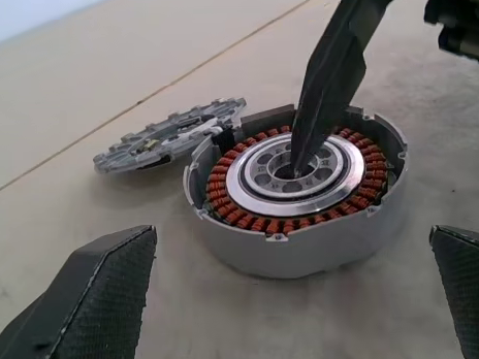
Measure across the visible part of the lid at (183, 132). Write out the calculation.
Real size ≈ 8.8 cm
Endpoints: (96, 170), (244, 107)
Apparent size = √((244 - 96)² + (170 - 107)²) = 161 px
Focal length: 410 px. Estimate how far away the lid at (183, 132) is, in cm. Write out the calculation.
Depth = focal length · real size / apparent size = 410 · 8.8 / 161 = 22.4 cm
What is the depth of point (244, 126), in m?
0.20
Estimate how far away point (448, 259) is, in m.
0.09
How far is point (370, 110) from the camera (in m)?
0.23
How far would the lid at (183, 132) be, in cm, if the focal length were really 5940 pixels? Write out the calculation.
Depth = focal length · real size / apparent size = 5940 · 8.8 / 161 = 324.7 cm
